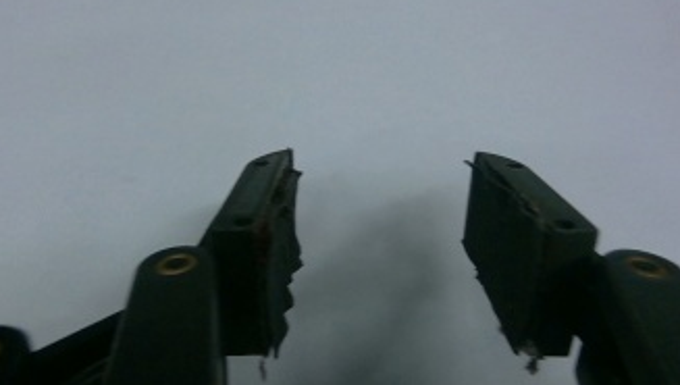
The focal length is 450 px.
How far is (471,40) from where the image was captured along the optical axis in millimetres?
174

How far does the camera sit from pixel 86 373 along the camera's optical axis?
63 mm

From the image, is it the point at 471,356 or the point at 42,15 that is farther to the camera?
the point at 42,15

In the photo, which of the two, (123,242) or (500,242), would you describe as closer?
(500,242)

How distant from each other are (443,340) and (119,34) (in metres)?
0.158

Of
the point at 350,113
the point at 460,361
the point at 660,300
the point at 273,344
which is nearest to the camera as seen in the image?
the point at 660,300

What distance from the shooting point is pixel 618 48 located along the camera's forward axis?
0.174 m

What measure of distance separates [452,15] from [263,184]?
13.3 centimetres

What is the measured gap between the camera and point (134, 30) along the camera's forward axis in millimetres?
172

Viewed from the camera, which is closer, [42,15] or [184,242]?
[184,242]

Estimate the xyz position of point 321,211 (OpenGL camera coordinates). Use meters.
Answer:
(-0.005, -0.005, -0.133)

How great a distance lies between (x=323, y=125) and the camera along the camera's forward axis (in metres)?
0.150

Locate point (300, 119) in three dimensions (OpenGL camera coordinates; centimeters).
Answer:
(-1.3, 2.5, -15.1)

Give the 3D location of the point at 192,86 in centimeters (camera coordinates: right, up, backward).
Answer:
(-5.2, 3.8, -15.8)

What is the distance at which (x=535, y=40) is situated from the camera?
0.175m

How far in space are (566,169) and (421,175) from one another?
0.047 m

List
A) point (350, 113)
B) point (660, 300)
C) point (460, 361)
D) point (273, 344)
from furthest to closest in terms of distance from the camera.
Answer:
1. point (350, 113)
2. point (460, 361)
3. point (273, 344)
4. point (660, 300)

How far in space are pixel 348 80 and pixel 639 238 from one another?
10.4 centimetres

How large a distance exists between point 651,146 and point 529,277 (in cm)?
10.9

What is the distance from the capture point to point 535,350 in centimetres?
7.7

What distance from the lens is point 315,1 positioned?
0.185 m

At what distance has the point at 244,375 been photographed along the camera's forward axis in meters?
0.108

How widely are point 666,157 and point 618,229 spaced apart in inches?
1.47
